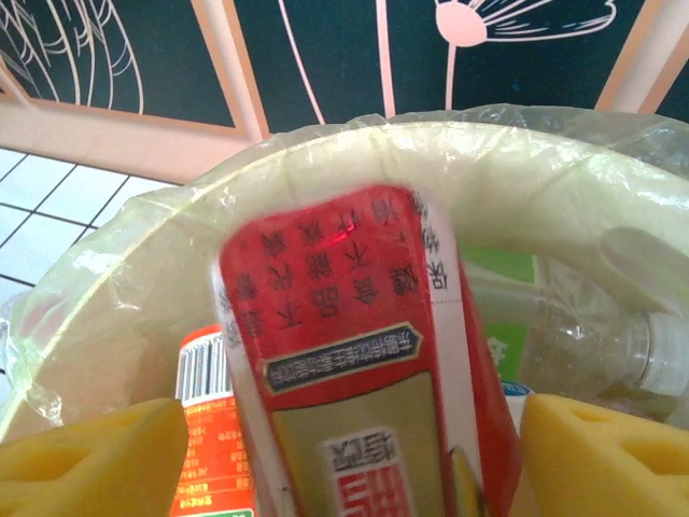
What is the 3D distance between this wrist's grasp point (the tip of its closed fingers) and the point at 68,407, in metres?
0.106

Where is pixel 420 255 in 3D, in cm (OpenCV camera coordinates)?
(1.6, -0.2, 9.0)

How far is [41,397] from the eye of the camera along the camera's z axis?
0.133m

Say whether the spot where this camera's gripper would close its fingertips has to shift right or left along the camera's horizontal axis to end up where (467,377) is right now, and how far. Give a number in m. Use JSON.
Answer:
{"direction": "right", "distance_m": 0.024}

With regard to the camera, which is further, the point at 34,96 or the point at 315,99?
the point at 34,96

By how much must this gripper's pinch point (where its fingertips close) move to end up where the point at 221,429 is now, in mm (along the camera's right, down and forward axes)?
(-41, 18, 40)

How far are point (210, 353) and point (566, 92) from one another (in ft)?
1.112

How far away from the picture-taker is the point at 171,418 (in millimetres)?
87

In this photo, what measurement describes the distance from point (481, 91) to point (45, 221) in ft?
1.915

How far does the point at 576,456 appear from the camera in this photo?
0.073 m

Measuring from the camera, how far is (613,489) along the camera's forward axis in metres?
0.063

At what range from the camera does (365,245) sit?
9.2 cm

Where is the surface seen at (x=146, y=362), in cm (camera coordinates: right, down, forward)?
(-7.8, 3.9, 16.8)

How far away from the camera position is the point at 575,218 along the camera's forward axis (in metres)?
0.179

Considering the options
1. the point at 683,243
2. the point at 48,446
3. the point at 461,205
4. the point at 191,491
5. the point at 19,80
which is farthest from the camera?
the point at 19,80

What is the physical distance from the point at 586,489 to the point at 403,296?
1.79 inches

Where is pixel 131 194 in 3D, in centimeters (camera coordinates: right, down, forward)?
(-30.1, -9.7, 60.0)

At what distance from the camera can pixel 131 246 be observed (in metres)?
0.159

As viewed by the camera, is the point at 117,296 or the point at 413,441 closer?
the point at 413,441

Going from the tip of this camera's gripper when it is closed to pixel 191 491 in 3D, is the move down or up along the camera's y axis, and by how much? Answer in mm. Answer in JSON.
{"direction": "down", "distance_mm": 37}

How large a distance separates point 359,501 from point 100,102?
584mm

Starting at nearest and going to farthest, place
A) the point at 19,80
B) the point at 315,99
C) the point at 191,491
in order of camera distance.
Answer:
the point at 191,491
the point at 315,99
the point at 19,80

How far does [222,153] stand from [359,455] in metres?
0.498

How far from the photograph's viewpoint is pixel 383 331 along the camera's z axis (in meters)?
0.089

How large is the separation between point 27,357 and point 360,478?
11.4 cm

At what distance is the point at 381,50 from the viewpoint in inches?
14.04
